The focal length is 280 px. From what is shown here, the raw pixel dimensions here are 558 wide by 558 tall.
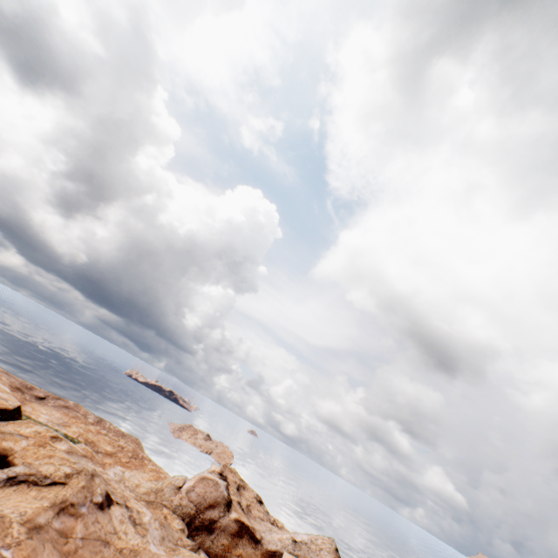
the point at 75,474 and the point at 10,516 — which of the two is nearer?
the point at 10,516

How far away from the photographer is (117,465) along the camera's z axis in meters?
37.5

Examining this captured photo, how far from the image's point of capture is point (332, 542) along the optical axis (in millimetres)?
40062

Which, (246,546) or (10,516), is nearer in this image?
(10,516)

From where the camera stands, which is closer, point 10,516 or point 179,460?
point 10,516

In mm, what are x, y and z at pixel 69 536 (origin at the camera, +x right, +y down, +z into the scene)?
(-12941, 15900, 17219)

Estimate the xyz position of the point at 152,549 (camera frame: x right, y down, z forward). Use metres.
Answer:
(-10.02, 21.38, 22.03)

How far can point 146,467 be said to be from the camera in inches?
1636

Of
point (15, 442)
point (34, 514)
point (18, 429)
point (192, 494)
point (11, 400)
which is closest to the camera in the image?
point (34, 514)

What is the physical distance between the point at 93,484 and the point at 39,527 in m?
7.87

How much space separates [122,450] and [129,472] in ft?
16.2

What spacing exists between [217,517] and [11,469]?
25.2 meters

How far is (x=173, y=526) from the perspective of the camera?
104ft

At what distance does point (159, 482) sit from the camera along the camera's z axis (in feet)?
126

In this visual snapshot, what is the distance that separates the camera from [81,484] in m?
20.8

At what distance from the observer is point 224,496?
3656 cm

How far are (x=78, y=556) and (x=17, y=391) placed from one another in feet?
91.4

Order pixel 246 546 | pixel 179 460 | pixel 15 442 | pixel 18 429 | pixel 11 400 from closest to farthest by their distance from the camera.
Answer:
1. pixel 15 442
2. pixel 18 429
3. pixel 11 400
4. pixel 246 546
5. pixel 179 460

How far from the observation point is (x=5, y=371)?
3738cm

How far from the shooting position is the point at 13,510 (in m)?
15.2

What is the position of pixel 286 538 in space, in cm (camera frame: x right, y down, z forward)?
(96, 3370, 3625)

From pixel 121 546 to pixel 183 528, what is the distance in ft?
49.8

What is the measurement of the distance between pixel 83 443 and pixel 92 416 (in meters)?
8.28
